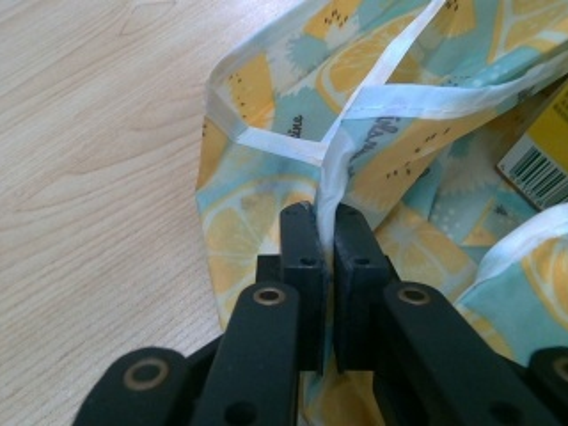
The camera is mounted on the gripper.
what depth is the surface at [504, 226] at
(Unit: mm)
The surface at [504, 226] sits about 114 millimeters away.
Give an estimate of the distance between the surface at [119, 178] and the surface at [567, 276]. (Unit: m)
Looks like 0.148 meters.
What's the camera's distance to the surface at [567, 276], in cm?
The surface at [567, 276] sits about 10.1 centimeters away.
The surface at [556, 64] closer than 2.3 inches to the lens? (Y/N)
N.
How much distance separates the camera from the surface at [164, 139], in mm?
Depth: 154 millimeters.
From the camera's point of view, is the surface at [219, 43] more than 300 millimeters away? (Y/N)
N.
